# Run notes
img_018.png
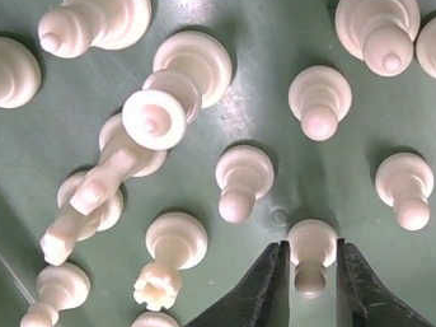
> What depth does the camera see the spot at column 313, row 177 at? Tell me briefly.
About 15.2 centimetres from the camera.
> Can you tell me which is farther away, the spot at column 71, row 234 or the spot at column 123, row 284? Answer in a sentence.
The spot at column 123, row 284 lies farther out.
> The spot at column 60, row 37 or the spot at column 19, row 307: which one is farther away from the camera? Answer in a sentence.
The spot at column 19, row 307 lies farther out.
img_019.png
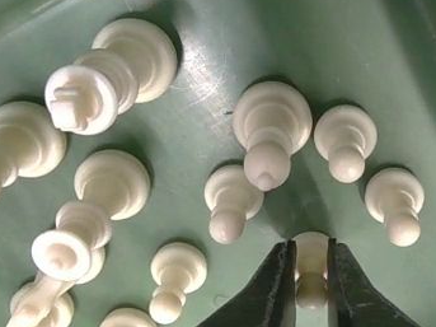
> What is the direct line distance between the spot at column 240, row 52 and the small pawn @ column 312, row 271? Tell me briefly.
roughly 5.8 centimetres
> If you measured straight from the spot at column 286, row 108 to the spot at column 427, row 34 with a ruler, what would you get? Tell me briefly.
Around 3.9 centimetres.
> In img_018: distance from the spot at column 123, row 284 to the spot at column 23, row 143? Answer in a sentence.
It's about 5.3 centimetres.
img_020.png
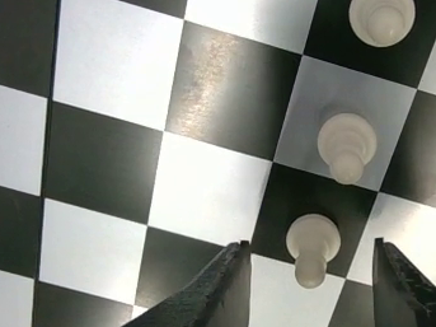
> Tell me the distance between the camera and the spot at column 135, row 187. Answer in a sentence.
I'd estimate 16.9 centimetres.
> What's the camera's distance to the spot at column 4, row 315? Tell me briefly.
Around 19.9 centimetres.
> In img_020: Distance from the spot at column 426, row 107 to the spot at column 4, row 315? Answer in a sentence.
The distance is about 15.5 centimetres.
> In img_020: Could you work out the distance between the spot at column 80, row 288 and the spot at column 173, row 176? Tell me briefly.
5.4 centimetres
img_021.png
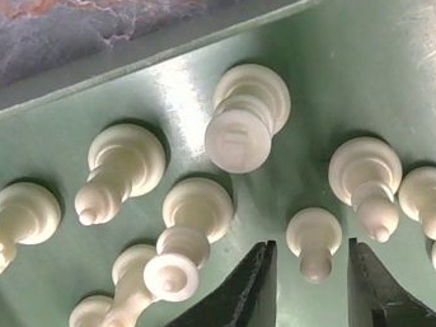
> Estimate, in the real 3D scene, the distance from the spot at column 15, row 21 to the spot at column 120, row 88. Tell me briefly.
About 2.9 centimetres, straight-line.
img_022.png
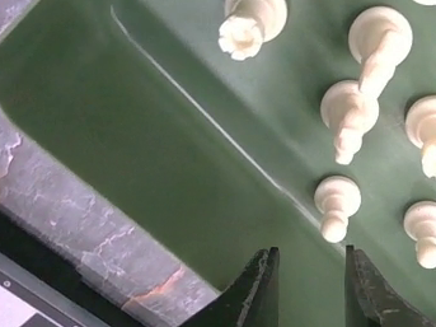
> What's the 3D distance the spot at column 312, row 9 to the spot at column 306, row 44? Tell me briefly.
1.0 centimetres or so.
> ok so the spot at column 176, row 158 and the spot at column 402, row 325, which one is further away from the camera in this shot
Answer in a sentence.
The farther one is the spot at column 176, row 158.
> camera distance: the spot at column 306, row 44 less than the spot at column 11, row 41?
No.
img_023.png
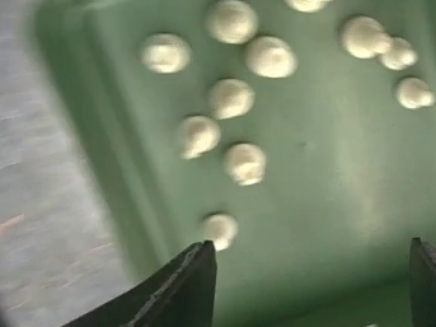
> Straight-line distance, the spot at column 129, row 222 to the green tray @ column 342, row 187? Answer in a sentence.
I get 11.0 centimetres.
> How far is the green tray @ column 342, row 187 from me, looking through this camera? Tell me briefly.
About 28.7 centimetres.
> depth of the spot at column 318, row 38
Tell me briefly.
Somewhere near 26.7 centimetres.
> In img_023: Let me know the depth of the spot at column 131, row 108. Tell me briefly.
27.4 centimetres from the camera.
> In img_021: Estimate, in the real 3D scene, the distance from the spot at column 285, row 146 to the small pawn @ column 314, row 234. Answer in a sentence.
I'd say 2.5 centimetres.
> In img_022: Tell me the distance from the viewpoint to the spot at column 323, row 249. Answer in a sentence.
The spot at column 323, row 249 sits about 19.5 centimetres away.
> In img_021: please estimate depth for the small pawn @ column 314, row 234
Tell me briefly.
Estimated at 14.9 centimetres.
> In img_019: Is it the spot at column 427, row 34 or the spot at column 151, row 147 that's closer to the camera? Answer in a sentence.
The closer one is the spot at column 427, row 34.
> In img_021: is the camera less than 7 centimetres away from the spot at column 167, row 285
No.
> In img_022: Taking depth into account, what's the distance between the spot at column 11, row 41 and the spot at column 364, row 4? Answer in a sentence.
That's roughly 9.0 centimetres.
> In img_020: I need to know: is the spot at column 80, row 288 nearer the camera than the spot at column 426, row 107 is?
No.
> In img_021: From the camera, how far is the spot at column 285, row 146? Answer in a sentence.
I'd say 14.9 centimetres.
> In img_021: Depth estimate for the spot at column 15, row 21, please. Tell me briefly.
About 14.8 centimetres from the camera.
